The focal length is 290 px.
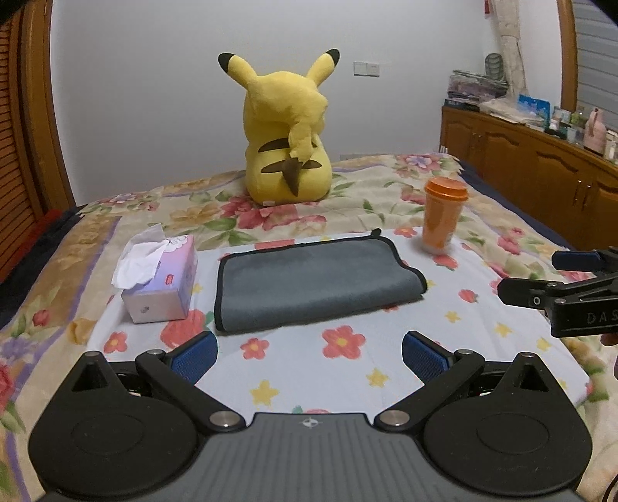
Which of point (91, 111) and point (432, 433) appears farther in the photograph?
point (91, 111)

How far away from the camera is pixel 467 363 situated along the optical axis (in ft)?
0.280

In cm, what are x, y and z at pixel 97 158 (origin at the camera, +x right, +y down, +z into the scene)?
(-133.3, -68.1, 131.8)

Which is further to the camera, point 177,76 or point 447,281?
point 177,76

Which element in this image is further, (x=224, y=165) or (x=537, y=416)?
(x=224, y=165)

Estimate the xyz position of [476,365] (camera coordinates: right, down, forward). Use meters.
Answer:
(0.056, 0.033, 0.083)

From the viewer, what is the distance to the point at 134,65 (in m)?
1.087

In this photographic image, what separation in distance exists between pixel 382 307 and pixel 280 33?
1.637m

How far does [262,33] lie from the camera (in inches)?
47.07

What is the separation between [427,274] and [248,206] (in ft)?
1.666

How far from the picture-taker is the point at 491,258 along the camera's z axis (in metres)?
0.529

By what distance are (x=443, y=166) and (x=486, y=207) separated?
0.327 metres

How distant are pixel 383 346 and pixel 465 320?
0.137m

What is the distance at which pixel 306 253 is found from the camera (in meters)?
0.498

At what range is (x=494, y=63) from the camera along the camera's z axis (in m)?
1.353

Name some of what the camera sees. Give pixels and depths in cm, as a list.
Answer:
- grey towel (313, 279): 43.0 cm
- tissue box (162, 277): 35.9 cm
- orange lidded cup (442, 216): 46.3 cm
- yellow plush toy (288, 131): 65.1 cm
- wooden cabinet (541, 169): 102.5 cm

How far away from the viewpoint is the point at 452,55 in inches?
55.75

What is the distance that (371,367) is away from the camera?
0.315 meters
